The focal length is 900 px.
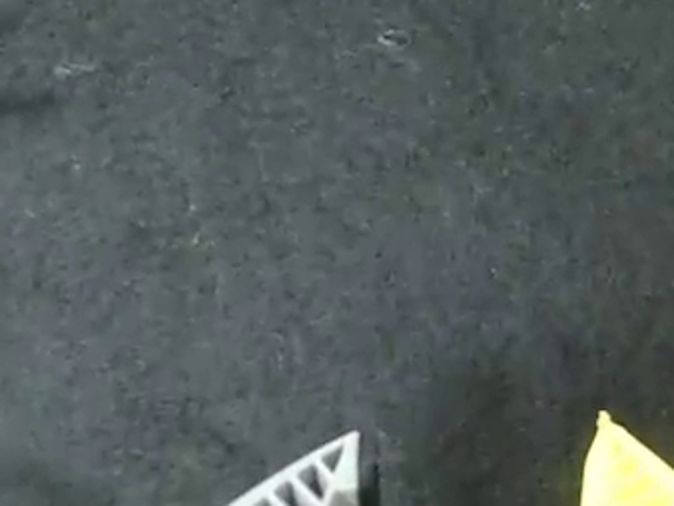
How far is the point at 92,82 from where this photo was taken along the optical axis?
19.3 centimetres

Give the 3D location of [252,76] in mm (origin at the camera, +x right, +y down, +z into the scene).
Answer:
(-17, -35, 186)

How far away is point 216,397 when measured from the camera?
0.546 feet

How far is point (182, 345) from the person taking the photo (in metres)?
0.171

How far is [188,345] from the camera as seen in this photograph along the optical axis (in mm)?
171

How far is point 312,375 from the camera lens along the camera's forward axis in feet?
0.537

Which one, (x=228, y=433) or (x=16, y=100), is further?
(x=16, y=100)

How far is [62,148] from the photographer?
0.190 metres

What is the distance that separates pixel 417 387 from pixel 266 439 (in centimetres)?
2.9

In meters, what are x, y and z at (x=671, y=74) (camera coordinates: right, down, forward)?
(0.062, -0.033, 0.166)

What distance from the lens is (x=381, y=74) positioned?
179 mm

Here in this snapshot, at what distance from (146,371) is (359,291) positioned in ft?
0.139

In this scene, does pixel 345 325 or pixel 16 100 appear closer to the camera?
pixel 345 325

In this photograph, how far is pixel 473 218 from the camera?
0.166 meters

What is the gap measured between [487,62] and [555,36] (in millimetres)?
14

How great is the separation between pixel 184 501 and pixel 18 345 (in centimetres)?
4.6

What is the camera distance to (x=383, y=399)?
0.159 m

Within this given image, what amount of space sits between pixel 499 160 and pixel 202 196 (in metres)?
0.058

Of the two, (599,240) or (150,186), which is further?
(150,186)

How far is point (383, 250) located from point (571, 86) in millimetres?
47

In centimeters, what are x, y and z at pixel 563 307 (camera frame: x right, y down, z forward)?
(4.0, 1.0, 15.7)
